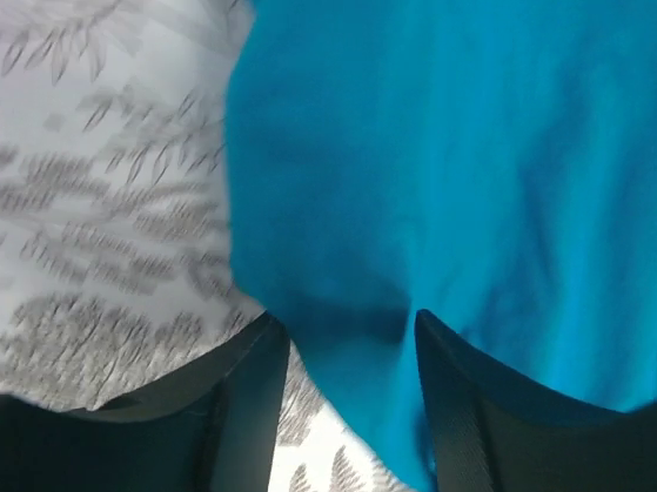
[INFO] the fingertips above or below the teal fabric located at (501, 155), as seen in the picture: below
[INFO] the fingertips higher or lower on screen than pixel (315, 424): higher
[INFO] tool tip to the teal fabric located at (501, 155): 7.0 centimetres
